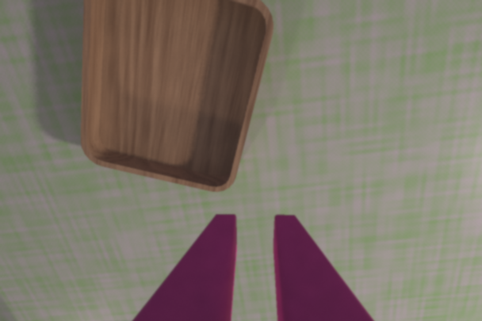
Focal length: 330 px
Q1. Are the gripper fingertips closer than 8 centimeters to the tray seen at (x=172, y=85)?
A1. No.

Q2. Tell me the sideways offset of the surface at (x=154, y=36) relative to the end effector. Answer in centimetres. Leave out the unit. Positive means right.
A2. -5.1

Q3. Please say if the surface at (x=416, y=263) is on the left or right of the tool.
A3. right

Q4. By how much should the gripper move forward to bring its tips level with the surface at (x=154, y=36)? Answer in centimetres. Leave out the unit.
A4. 9.9

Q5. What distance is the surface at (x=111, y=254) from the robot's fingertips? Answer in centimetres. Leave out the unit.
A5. 16.5

